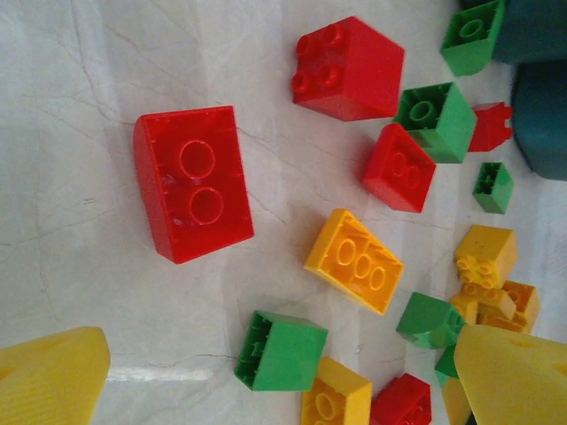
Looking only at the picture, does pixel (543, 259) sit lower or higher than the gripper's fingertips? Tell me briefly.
Pixel (543, 259) is higher in the picture.

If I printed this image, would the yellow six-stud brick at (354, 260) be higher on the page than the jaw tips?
Yes.

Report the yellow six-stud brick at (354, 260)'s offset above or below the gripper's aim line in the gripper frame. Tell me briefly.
Shift 2.5 cm down.

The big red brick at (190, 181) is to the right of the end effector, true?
No

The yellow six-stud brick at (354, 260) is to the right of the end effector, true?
Yes

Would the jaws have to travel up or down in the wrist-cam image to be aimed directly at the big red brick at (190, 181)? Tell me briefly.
Looks like up.

